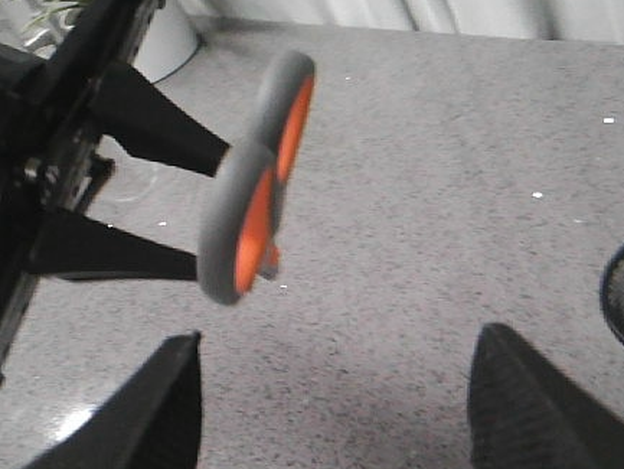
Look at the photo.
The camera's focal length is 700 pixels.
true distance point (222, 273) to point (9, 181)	8.9cm
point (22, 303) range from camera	23.8cm
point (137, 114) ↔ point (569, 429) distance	19.9cm
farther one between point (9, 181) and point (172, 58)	point (172, 58)
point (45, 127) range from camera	23.7cm
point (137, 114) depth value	24.7cm
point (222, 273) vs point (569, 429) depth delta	10.3cm
